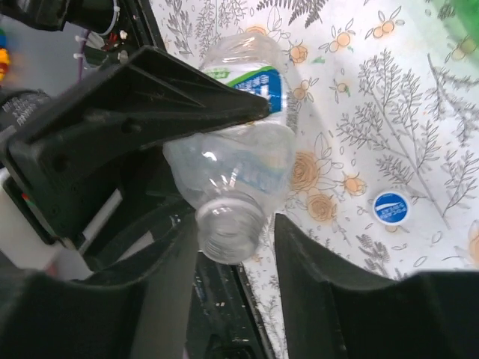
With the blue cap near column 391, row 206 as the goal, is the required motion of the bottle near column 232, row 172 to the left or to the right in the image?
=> right
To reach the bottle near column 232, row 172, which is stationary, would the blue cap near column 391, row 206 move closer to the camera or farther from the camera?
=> closer
